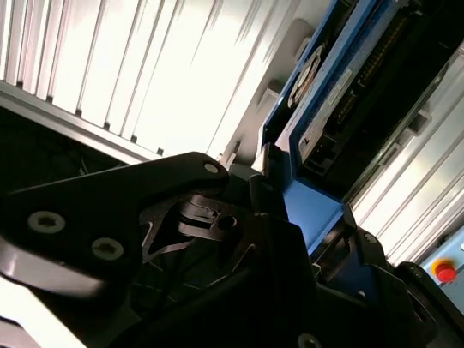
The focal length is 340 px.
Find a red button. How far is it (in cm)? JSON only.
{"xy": [444, 272], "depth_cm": 50.8}
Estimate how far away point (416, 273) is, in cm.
12.1
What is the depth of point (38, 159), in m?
1.393
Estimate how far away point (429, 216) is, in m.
0.522
